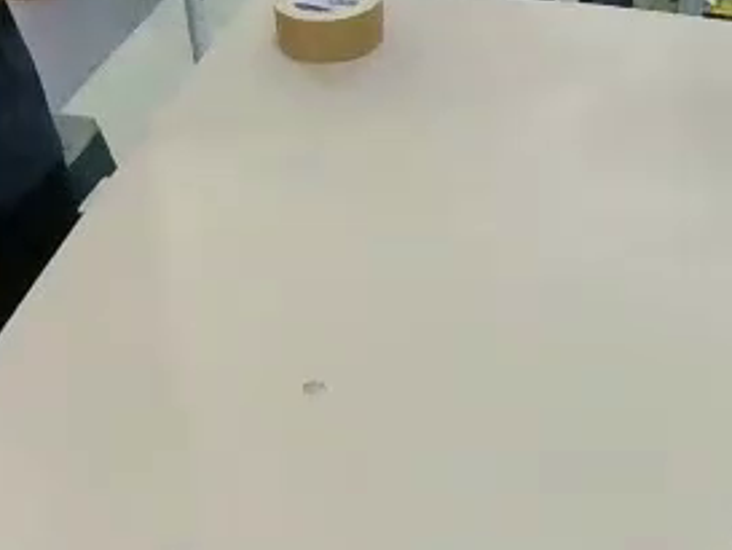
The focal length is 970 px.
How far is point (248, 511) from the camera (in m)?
0.55
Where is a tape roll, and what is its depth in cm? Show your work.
Position in the image: (331, 22)
Opposite edges: (277, 22), (384, 22)
Apparent size = 384 - 277 = 107 px
Real size ≈ 10.5 cm
Depth = focal length × real size / apparent size = 970 × 10.5 / 107 = 95.2 cm
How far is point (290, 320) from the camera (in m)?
0.67
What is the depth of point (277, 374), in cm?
63.1
